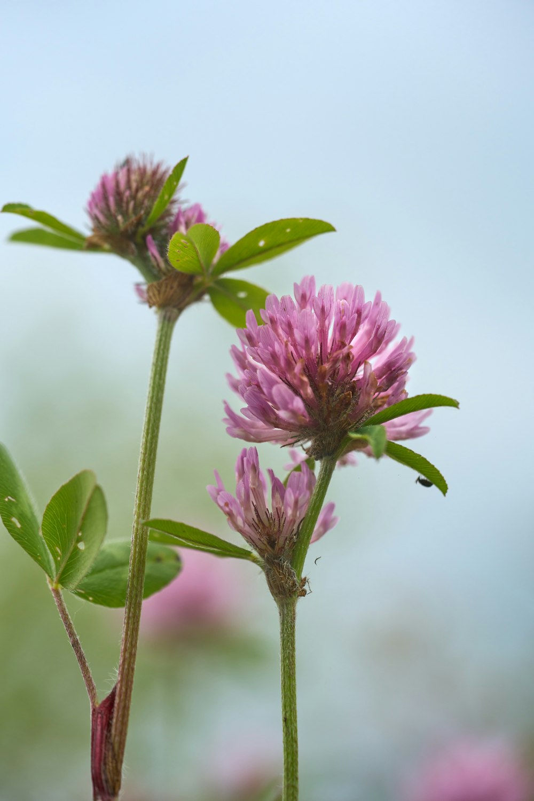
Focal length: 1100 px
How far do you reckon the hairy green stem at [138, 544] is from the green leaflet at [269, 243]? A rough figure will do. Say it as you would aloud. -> two inches
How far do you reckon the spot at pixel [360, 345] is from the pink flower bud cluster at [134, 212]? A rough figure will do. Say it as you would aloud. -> two inches
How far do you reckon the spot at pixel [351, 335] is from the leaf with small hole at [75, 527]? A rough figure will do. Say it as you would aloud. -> two inches
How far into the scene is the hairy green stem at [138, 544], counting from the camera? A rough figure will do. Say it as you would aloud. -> six inches
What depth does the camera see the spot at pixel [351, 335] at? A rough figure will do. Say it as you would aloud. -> six inches
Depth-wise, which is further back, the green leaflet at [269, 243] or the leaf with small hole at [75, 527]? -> the green leaflet
